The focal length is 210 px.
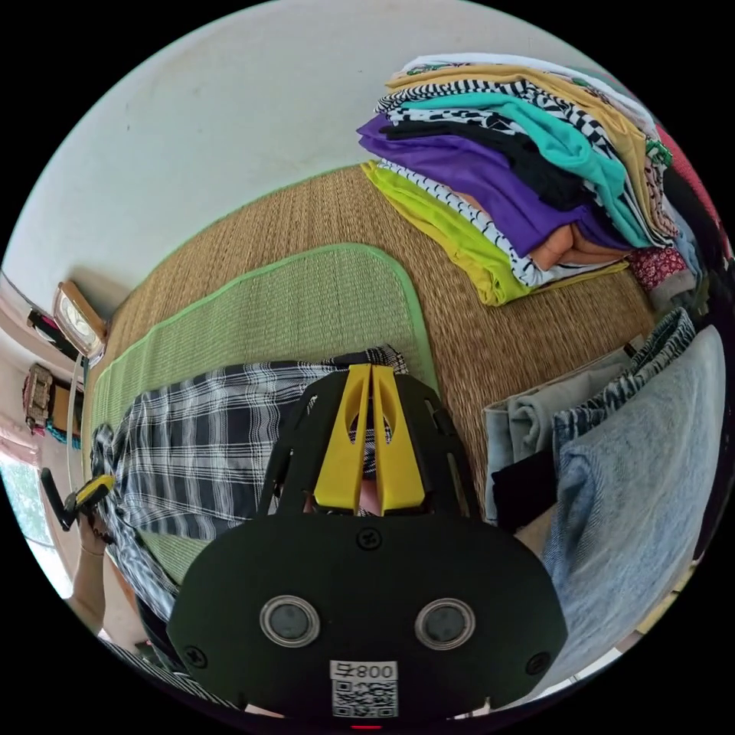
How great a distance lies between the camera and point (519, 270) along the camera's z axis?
5.41 inches

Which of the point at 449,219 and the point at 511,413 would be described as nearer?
the point at 511,413

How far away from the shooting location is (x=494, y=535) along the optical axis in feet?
0.140

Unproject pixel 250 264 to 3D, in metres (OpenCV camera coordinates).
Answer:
(-0.169, -0.152, 0.251)

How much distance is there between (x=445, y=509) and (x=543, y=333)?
190 mm

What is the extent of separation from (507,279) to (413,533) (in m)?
0.189

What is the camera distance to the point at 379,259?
0.686 feet

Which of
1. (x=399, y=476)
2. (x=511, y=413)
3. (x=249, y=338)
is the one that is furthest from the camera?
(x=249, y=338)

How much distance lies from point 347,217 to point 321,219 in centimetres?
3.9

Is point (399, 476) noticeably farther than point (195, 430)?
No

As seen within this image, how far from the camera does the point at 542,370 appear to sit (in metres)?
0.150

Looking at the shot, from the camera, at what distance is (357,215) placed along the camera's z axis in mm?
240

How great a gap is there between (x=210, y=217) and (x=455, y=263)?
0.504 m

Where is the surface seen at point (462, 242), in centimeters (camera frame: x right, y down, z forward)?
(9.0, -12.7, 17.4)

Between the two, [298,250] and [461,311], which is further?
[298,250]

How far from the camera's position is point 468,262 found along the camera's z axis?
0.177 metres

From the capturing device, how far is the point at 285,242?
0.253 meters

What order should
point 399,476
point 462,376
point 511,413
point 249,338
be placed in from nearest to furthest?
point 399,476, point 511,413, point 462,376, point 249,338

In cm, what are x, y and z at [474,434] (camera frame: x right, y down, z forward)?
(8.0, 4.7, 15.0)

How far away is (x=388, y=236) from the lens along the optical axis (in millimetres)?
220

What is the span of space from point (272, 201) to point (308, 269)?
0.236 m

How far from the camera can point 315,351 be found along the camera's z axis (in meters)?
0.194

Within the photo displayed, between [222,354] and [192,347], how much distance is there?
74 millimetres
